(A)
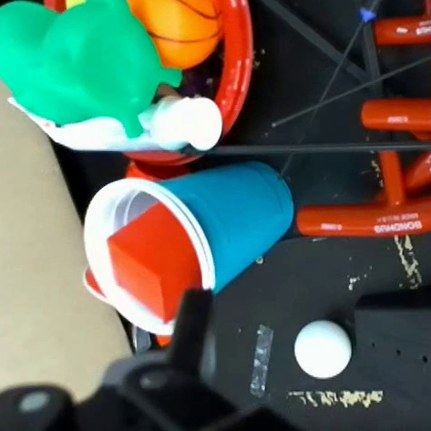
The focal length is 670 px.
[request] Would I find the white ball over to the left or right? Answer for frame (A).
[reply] Right
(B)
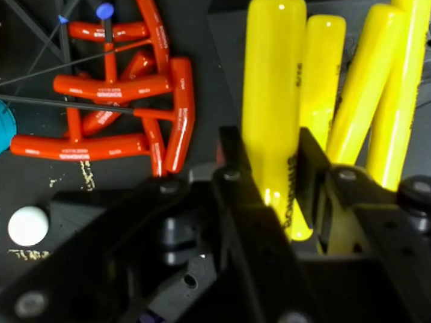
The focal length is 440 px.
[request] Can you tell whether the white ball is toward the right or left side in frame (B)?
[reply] Left
